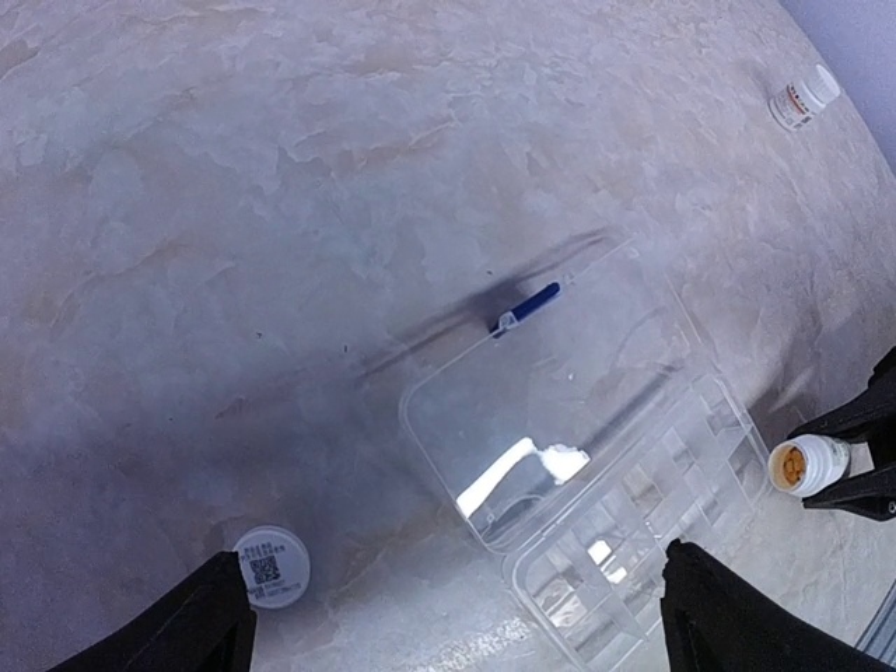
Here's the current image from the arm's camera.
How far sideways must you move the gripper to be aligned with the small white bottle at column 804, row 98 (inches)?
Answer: right 10.8
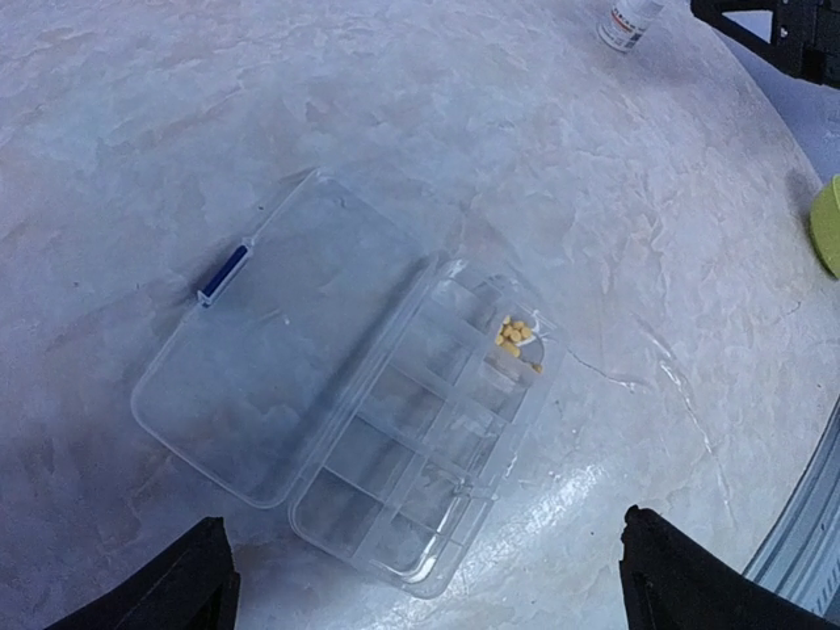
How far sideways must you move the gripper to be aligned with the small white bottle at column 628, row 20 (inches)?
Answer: right 6.4
